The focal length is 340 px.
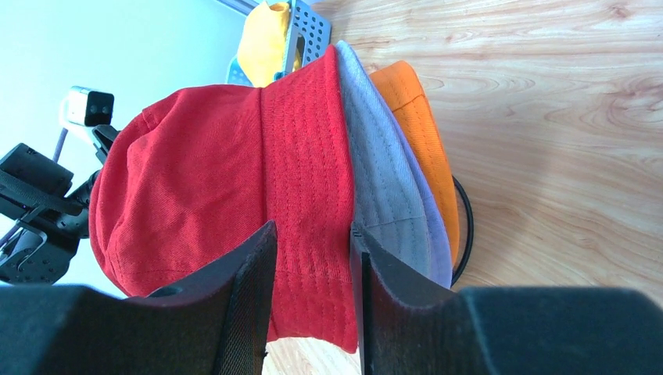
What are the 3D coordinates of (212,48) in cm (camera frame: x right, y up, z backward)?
(-27.0, 31.9, -77.9)

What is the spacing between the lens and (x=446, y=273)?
160mm

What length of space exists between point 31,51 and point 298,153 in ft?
2.465

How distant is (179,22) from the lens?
0.732 metres

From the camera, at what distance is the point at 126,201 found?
180mm

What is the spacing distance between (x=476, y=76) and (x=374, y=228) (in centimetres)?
24.3

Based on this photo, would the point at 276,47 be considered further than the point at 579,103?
Yes

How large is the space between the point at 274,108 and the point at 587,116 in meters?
0.225

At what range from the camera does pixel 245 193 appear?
0.171m

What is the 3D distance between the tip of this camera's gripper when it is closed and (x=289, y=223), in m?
0.018

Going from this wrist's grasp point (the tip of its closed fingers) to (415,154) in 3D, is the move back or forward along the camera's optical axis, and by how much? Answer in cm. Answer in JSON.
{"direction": "forward", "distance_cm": 2.3}

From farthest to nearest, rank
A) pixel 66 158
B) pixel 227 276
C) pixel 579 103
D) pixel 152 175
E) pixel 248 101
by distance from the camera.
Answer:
pixel 66 158
pixel 579 103
pixel 248 101
pixel 152 175
pixel 227 276

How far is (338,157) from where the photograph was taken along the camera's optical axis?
16.0 cm

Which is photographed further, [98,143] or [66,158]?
[66,158]

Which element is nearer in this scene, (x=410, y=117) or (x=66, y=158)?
(x=410, y=117)

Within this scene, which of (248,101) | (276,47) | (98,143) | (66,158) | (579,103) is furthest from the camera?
(66,158)

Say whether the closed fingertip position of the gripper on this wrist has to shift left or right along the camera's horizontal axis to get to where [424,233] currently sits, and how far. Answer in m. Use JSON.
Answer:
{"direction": "right", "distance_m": 0.050}

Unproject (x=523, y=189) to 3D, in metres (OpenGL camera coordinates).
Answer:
(0.156, -0.003, -0.268)

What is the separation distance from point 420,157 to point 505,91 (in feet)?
0.595

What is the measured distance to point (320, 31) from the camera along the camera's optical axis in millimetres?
554

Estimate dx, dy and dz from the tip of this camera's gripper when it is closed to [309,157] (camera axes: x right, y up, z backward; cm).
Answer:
(-0.4, 3.3, -1.8)

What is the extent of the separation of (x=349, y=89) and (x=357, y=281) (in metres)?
0.106

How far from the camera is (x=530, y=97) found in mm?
278

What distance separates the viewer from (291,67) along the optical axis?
1.658ft

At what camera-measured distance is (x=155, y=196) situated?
17.0cm

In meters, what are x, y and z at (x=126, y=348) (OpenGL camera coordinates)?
(-0.026, -0.021, -0.042)

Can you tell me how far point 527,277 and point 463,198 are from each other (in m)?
0.085
